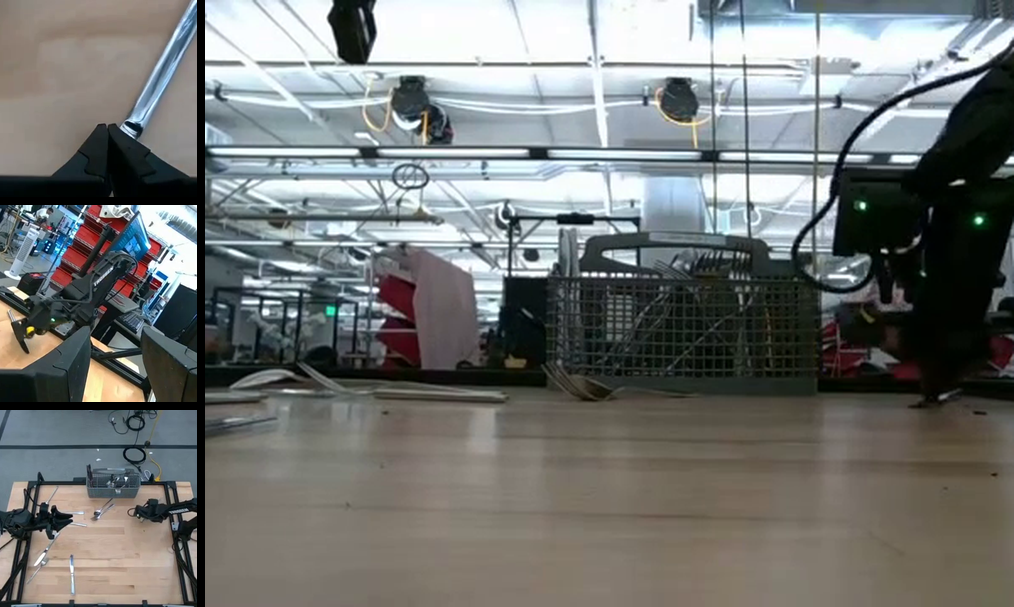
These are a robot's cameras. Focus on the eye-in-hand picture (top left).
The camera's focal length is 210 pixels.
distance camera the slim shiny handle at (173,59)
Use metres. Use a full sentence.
In this image, the depth of the slim shiny handle at (173,59) is roughly 0.125 metres.
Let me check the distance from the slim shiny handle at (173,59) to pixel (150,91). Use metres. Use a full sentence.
The slim shiny handle at (173,59) and pixel (150,91) sit about 0.025 metres from each other.
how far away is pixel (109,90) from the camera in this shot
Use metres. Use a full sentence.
In this image, the depth of pixel (109,90) is roughly 0.120 metres.
